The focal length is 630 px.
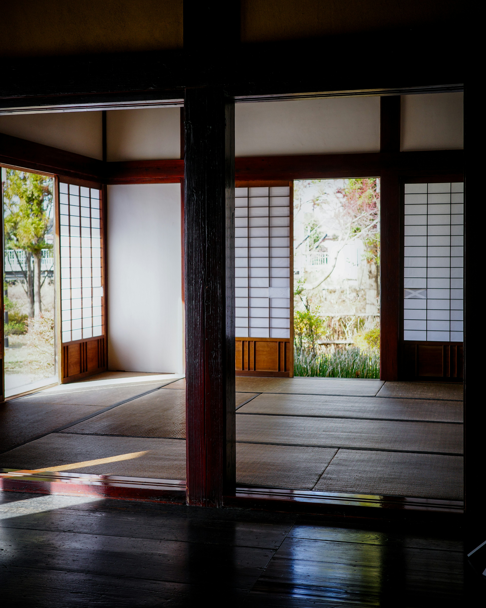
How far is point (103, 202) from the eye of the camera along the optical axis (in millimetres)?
7098

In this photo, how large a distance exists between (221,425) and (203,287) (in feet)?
2.13

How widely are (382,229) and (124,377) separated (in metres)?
3.12

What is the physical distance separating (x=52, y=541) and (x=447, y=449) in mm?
2471

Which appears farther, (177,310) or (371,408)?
(177,310)

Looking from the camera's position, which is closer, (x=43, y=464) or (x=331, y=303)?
(x=43, y=464)

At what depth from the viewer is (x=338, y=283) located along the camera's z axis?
10.0m

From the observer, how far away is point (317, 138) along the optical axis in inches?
258

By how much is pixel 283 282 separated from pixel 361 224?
3.46 m

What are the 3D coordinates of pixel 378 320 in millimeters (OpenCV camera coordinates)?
(2146, 265, 9922)

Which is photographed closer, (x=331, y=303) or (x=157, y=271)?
(x=157, y=271)

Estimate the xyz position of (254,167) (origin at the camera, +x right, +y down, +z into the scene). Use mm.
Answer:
(127, -1458, 6727)

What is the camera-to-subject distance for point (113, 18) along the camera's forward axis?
2.97 m

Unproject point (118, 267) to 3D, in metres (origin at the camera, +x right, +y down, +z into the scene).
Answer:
(-1.42, -0.42, 7.13)

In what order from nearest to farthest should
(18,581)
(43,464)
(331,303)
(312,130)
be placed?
(18,581)
(43,464)
(312,130)
(331,303)

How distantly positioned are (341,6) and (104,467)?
2.68 metres

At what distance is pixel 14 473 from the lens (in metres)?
3.36

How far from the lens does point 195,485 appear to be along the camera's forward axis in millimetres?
2980

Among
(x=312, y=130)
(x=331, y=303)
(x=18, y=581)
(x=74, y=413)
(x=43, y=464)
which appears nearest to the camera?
(x=18, y=581)

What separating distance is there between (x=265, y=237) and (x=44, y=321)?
9.75 ft

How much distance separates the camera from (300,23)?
9.14 ft

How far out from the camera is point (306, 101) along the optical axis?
6500mm

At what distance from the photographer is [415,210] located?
6477 mm
